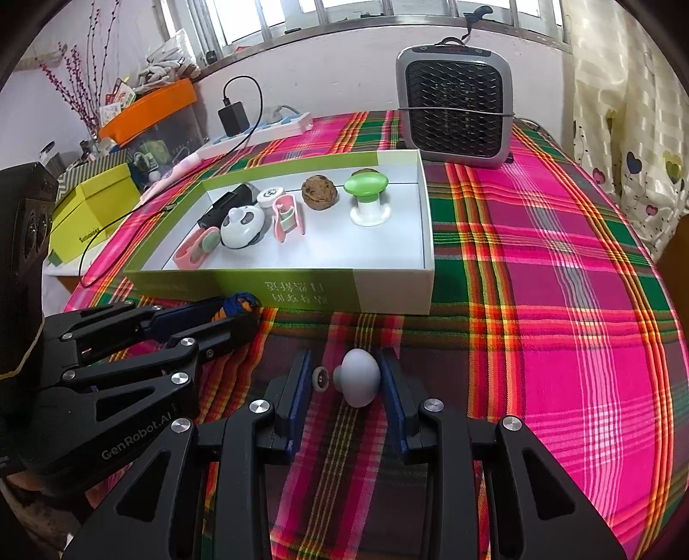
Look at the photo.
Side to side, the width of the pale grey-blue mushroom-shaped knob located at [358, 377] is about 1.9 cm.
The scene depth at the pale grey-blue mushroom-shaped knob located at [358, 377] is 10.4 cm.
In this image, the depth of the orange bin located at [151, 108] is roughly 36.4 cm.
